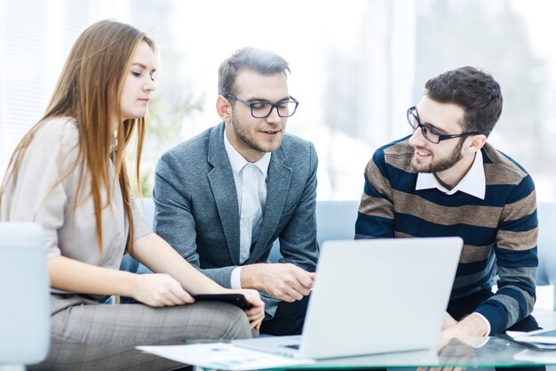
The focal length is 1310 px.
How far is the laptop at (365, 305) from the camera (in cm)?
222.3
